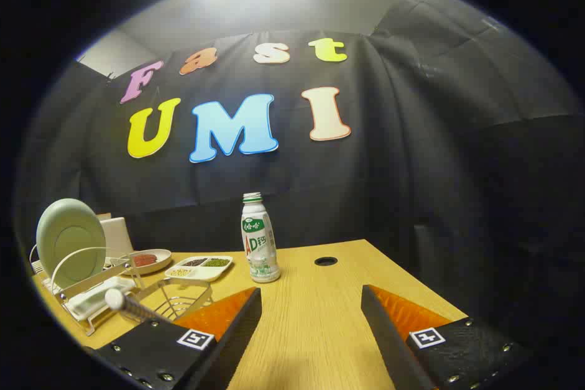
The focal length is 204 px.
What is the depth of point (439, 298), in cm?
20.6
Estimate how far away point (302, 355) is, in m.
0.147
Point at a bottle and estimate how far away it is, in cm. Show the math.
Position in the image: (259, 239)
Edges: (242, 241), (273, 234)
Size in pixels = √((273 − 242)² + (241 − 234)²) = 32 px
Actual size ≈ 6.0 cm
Depth = focal length × actual size / size in pixels = 204 × 6.0 / 32 = 38.2 cm
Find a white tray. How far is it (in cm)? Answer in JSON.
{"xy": [198, 268], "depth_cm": 37.9}
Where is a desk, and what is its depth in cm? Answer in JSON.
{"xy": [309, 326], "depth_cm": 19.8}
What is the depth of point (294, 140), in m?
0.720
